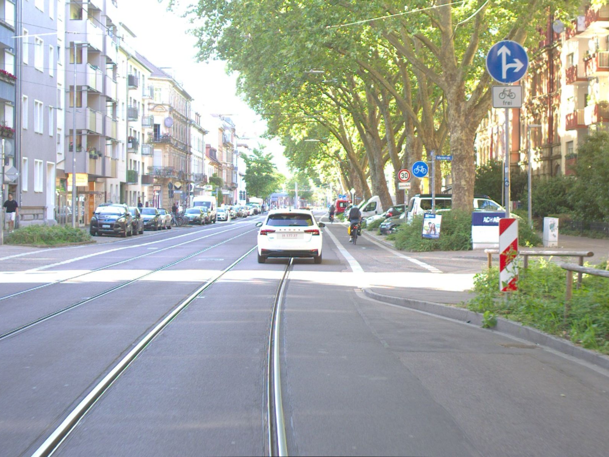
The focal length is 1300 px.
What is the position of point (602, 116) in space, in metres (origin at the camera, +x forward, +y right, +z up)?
(72.65, 16.60, 6.18)

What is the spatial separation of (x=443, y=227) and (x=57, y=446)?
39.0m

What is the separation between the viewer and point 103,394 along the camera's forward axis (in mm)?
10644

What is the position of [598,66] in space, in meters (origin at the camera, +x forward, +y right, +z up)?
(73.71, 16.67, 9.11)

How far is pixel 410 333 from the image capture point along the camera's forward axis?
16.1 m

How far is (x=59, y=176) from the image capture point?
7913cm

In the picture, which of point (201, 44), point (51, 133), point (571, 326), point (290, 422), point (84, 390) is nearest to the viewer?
point (290, 422)

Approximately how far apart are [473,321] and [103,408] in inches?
364

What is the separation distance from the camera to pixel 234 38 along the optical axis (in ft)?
187

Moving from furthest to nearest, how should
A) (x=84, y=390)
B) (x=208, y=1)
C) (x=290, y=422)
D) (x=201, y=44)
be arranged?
1. (x=201, y=44)
2. (x=208, y=1)
3. (x=84, y=390)
4. (x=290, y=422)

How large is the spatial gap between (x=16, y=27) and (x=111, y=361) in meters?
54.1

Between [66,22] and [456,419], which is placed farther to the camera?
[66,22]

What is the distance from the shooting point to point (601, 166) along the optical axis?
6378 cm

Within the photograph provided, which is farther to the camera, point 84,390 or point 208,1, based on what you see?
point 208,1

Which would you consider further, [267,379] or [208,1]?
[208,1]

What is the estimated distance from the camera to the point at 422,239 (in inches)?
1855

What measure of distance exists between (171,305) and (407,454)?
11.9 metres

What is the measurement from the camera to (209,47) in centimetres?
5948

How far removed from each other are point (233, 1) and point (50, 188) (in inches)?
1212

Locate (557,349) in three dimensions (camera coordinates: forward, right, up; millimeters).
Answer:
(15206, 2953, -1401)

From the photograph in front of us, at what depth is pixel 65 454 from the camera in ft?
26.7

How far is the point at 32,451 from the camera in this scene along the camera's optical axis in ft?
26.9

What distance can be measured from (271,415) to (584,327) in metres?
6.34
